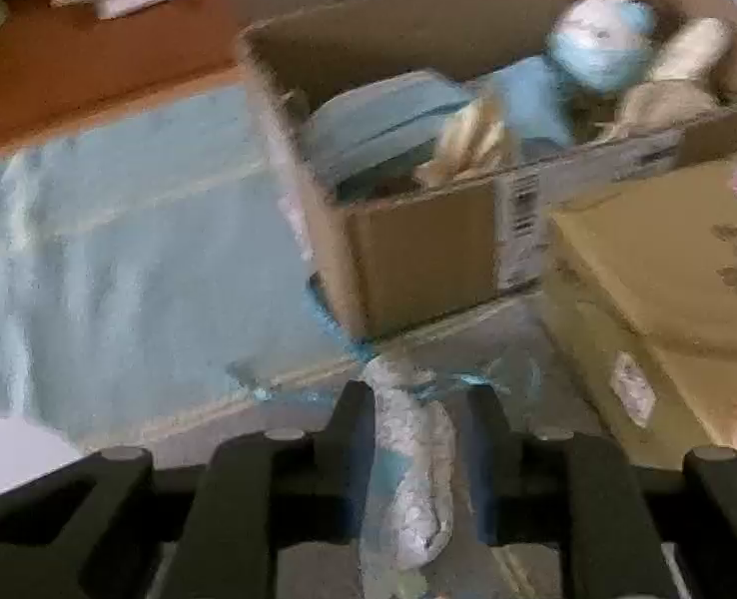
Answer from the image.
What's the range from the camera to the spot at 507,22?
34.6 centimeters

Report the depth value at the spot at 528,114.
30.5 centimeters

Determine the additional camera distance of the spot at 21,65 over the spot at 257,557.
49.4 centimeters

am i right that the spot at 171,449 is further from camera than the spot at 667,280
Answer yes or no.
yes

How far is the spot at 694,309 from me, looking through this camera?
20.2 centimeters

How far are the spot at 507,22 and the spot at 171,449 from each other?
25.2 centimeters

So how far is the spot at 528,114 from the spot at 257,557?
26.6 centimeters

